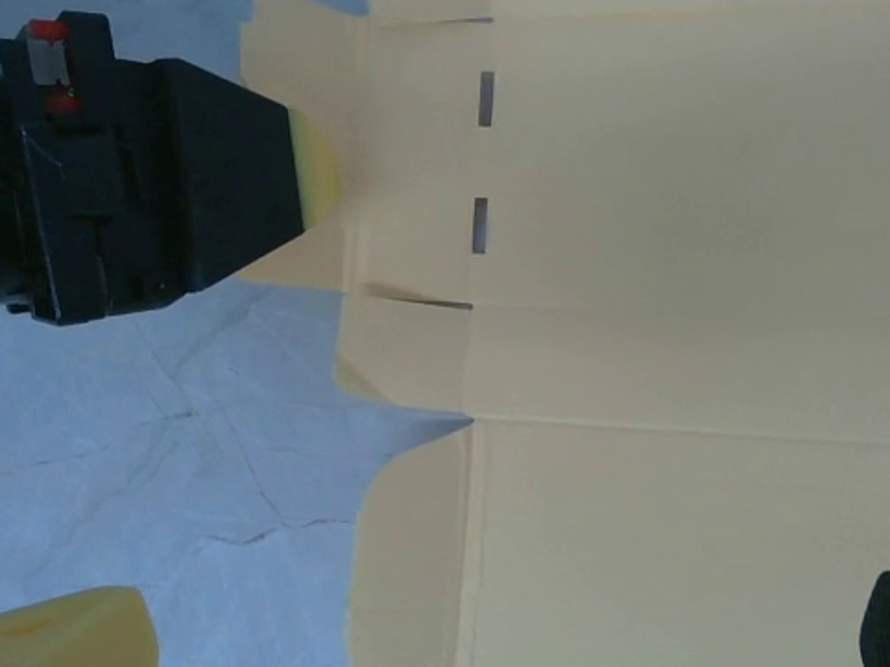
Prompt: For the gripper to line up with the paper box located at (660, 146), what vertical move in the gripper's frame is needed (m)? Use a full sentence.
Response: In the tool frame, the up-or-down offset from the tool line to the paper box located at (660, 146) is 0.023m up.

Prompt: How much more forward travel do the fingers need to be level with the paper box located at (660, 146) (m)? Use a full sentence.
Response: The gripper's remaining advance to be level with the paper box located at (660, 146) is 0.193m.

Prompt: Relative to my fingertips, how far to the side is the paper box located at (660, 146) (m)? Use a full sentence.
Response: The TCP must translate sideways to align with the paper box located at (660, 146), by 0.054m right.

